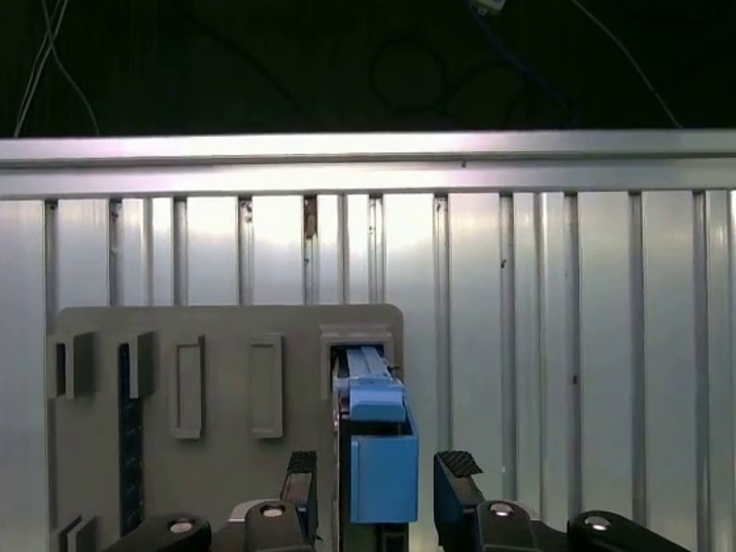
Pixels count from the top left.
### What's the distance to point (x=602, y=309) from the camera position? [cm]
32.4 cm.

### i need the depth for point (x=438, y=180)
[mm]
320 mm.

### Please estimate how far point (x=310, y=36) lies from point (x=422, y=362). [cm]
102.2 cm.

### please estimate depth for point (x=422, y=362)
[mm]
319 mm.

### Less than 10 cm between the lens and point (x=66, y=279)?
Nope.

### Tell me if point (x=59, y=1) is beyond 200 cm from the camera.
Nope.

